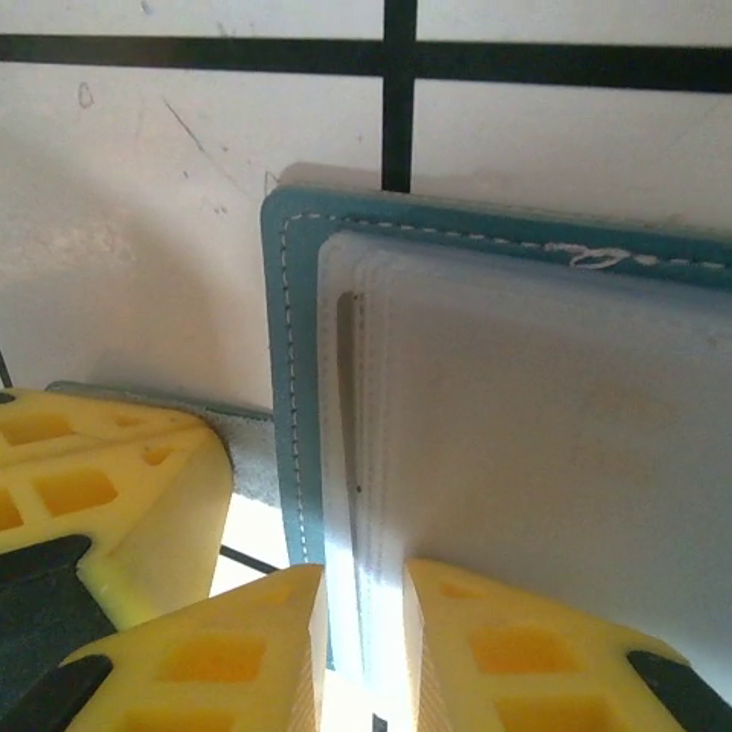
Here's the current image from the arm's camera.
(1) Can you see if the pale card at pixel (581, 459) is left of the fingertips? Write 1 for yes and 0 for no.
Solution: 0
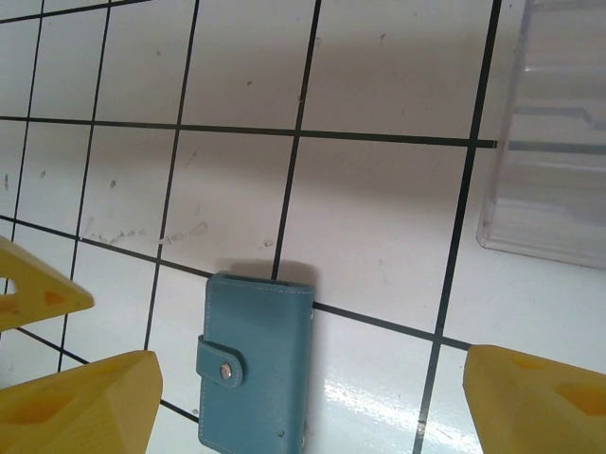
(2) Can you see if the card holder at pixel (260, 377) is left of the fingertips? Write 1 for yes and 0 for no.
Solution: 1
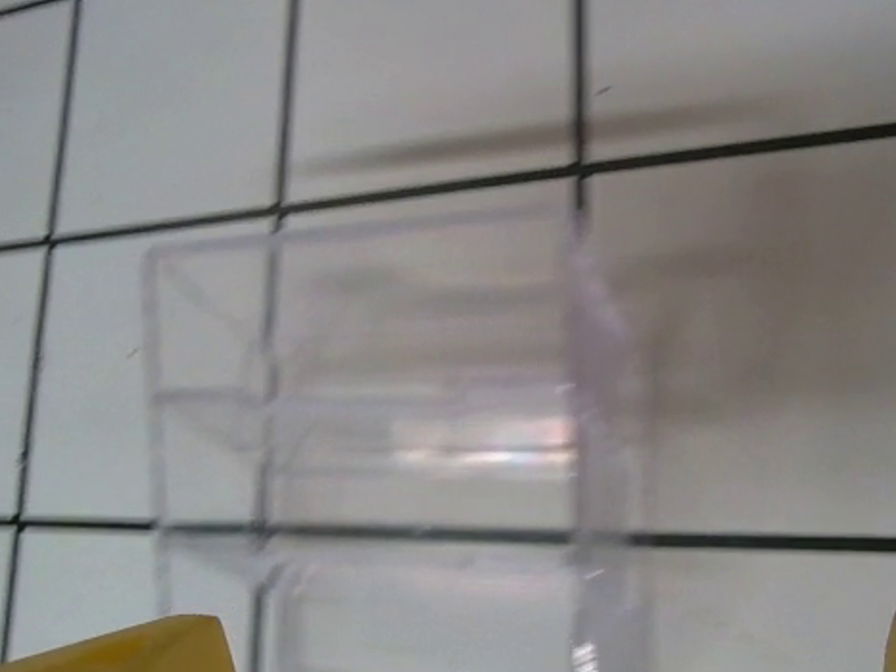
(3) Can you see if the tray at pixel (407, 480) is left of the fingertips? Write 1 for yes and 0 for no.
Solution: 1
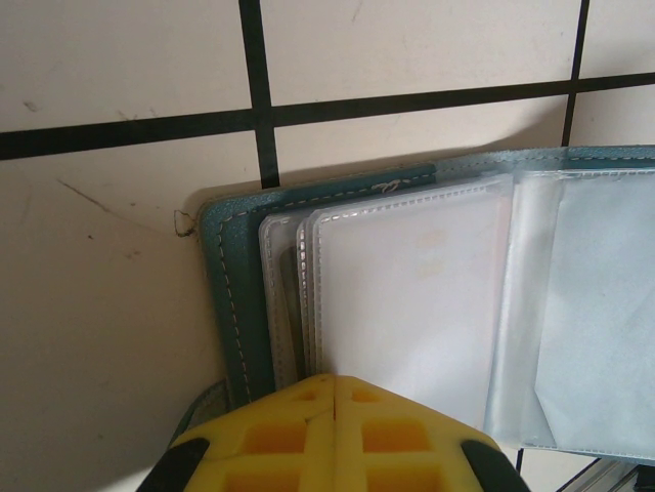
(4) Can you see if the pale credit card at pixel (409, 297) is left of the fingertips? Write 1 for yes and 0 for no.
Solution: 0
